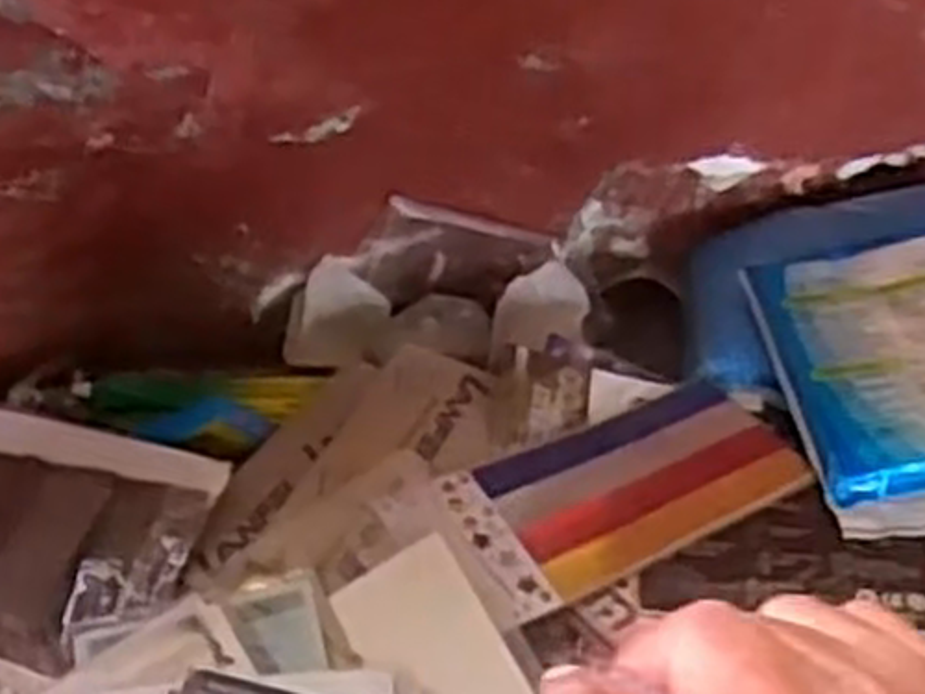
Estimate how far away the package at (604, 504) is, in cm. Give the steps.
Opposite edges: (460, 555), (779, 436)
Physical size ~ 20.0 cm
Size in the image = sqrt((779 - 460)**2 + (555 - 436)**2) = 340 px
Focal length ~ 1380 px
Distance from the camera = focal length * physical size / size in the image = 1380 * 20.0 / 340 = 81.2 cm
